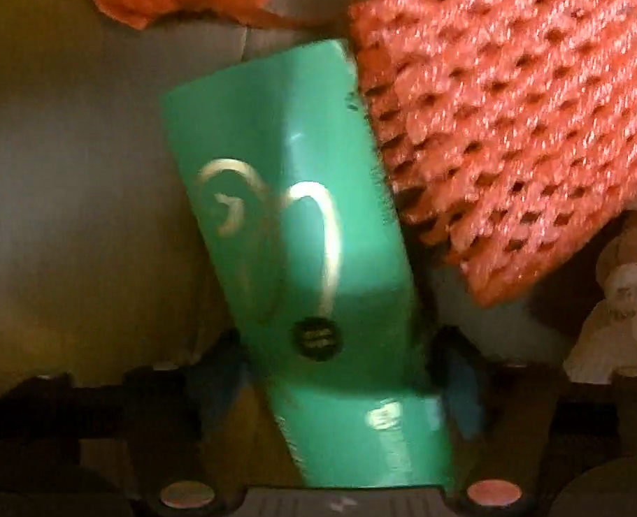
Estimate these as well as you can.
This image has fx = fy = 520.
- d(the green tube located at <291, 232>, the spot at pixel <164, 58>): 0.065 m.
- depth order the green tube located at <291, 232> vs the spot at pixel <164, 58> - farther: The spot at pixel <164, 58>.
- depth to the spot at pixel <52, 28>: 0.127 m.
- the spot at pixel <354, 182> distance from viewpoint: 0.107 m.
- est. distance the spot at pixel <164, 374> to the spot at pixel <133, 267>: 0.053 m.
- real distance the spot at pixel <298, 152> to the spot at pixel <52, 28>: 0.090 m.
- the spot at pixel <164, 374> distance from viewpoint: 0.105 m.
